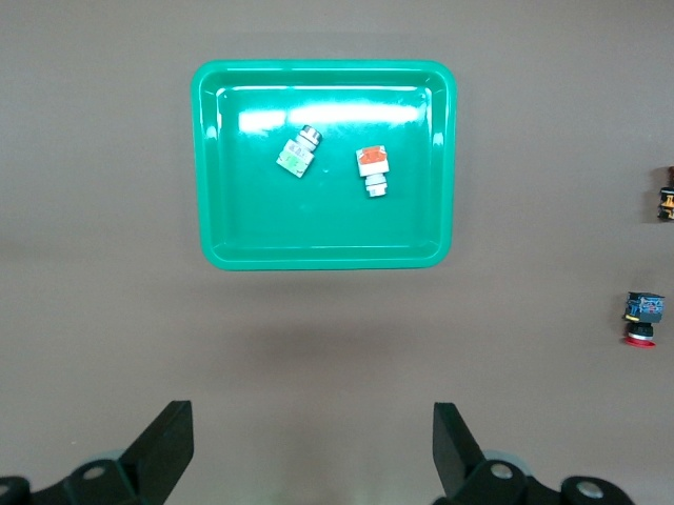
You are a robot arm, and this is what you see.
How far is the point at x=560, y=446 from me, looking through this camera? Close to 643 mm.
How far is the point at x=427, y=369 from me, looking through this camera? Close to 609 mm.
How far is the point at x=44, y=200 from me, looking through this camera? Close to 544 mm.
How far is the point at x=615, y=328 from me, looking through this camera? Close to 609 mm.
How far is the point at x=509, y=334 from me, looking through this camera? Close to 604 mm.
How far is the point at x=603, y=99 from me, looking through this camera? Close to 547 mm.
